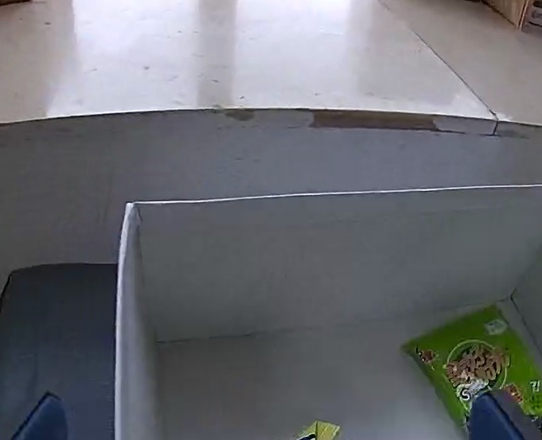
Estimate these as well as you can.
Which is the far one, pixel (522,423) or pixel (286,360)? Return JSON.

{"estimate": "pixel (286,360)"}

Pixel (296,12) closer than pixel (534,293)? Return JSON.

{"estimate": false}

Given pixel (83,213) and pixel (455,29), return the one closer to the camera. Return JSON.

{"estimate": "pixel (83,213)"}

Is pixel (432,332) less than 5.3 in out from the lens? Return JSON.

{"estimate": false}

